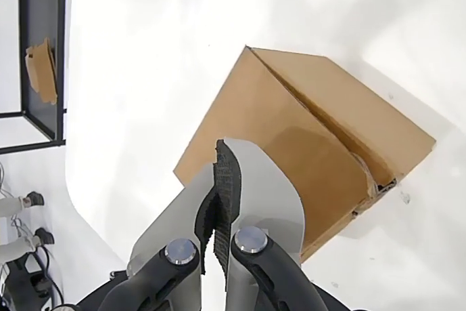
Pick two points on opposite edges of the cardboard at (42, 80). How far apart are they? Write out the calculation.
True span ≈ 19.0 cm
Edges: (36, 46), (47, 103)
Span in pixels = √((47 − 36)² + (103 − 46)²) = 58 px
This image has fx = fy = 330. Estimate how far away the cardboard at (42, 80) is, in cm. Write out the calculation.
Depth = focal length × true span ÷ span in pixels = 330 × 19.0 ÷ 58 = 108.1 cm
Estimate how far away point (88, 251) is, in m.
1.89
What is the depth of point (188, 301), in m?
0.09
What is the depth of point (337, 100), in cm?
13.6
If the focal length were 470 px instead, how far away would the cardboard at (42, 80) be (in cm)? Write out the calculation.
Depth = focal length × true span ÷ span in pixels = 470 × 19.0 ÷ 58 = 154.0 cm
